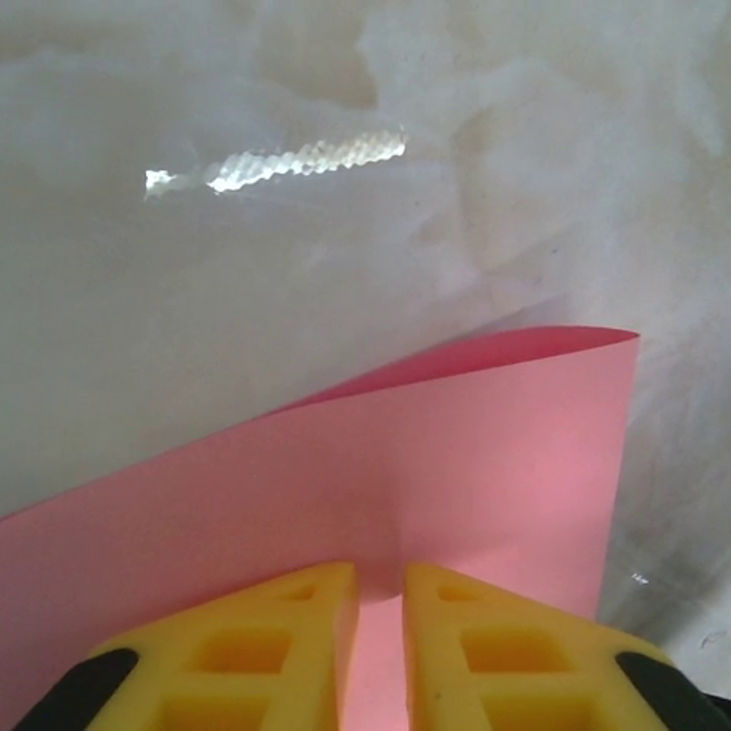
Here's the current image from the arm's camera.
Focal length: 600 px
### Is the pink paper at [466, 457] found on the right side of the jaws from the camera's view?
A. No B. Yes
B

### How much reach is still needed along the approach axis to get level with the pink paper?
0.8 centimetres

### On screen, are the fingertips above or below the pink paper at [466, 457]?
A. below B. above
A

